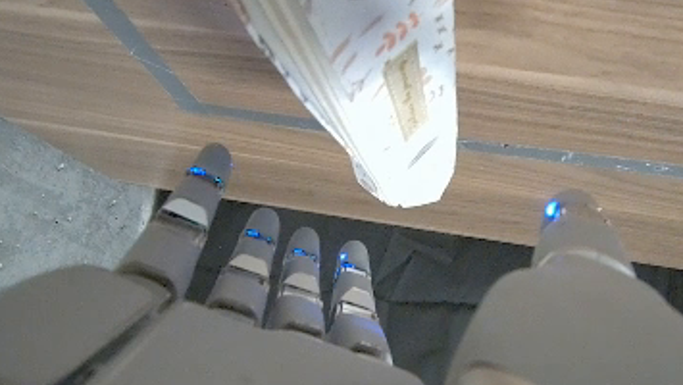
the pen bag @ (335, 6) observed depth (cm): 11
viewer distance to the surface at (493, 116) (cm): 26
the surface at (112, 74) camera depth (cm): 31
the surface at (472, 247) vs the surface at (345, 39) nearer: surface at (345, 39)
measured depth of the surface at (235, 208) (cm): 67
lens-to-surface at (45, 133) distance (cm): 47
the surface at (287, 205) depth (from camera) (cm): 55
